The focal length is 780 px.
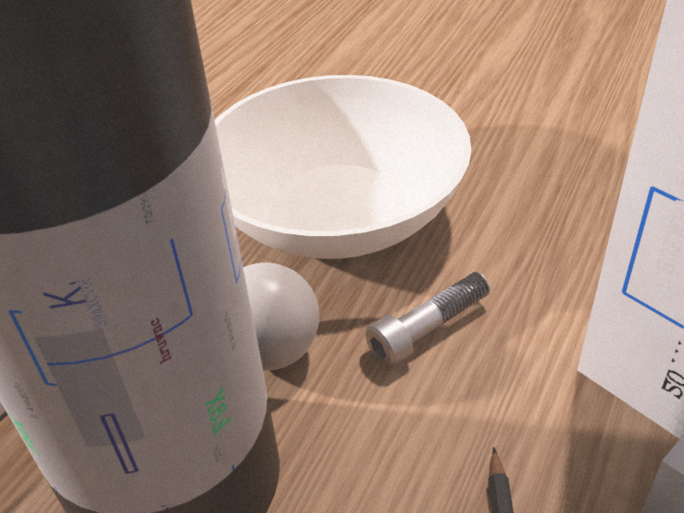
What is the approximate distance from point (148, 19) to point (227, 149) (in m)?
0.24

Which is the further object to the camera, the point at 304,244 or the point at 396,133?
the point at 396,133

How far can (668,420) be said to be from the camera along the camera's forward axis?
283 mm

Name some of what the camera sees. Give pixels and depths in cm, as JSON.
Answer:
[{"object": "bowl", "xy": [339, 163], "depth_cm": 41.0}]

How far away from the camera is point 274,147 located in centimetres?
40.5

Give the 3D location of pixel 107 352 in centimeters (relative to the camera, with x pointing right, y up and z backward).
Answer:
(-5.5, -2.2, -18.2)

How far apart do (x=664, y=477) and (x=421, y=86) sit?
295mm

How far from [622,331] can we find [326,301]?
126mm

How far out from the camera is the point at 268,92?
400 millimetres

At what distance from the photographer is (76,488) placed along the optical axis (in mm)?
223

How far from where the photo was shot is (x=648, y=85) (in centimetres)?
22.0

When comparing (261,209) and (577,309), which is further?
(261,209)

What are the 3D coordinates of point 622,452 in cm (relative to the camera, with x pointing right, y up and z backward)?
(10.1, -7.1, -28.1)

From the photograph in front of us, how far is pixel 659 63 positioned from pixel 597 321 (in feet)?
0.34

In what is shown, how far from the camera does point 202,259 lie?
7.35 inches

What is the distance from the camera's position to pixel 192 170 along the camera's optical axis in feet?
0.57

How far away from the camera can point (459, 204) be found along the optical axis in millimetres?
388

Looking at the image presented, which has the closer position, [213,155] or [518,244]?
[213,155]
